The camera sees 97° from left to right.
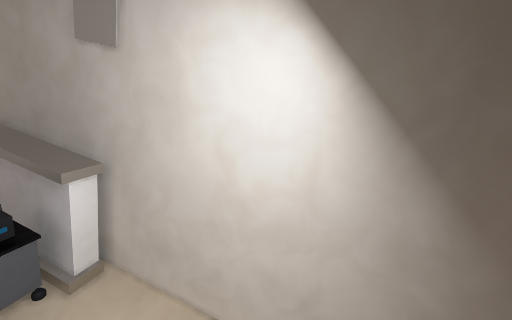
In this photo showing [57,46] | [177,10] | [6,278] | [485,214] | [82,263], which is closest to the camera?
[485,214]

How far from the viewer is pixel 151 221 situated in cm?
214.8

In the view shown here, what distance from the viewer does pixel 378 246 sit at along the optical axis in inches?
59.21

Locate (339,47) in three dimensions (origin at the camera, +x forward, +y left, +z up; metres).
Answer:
(1.313, -0.479, 0.645)

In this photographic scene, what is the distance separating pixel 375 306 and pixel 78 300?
8.213 ft

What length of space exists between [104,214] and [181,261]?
0.966 metres

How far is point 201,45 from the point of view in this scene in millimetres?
1584

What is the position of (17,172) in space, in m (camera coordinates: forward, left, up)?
(2.054, 2.140, -0.112)

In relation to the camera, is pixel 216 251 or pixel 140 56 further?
pixel 216 251

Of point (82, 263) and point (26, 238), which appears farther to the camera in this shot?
point (82, 263)

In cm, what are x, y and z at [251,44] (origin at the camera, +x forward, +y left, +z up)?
(147.1, 2.9, 74.2)

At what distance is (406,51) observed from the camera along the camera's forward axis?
3.988ft

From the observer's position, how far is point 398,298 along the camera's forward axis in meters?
1.541

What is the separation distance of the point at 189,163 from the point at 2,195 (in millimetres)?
1999

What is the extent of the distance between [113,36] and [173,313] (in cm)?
243.7

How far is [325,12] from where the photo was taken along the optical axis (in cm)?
129.6

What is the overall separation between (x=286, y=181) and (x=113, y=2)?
183.7 cm

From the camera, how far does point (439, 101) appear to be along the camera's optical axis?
1219mm

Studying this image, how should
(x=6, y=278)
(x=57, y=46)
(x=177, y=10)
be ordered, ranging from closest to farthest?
1. (x=177, y=10)
2. (x=6, y=278)
3. (x=57, y=46)

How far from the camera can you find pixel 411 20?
1.179 m

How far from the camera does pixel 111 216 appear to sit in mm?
2322

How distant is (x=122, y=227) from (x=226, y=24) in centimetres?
210.5

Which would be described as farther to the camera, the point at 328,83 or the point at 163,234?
the point at 163,234
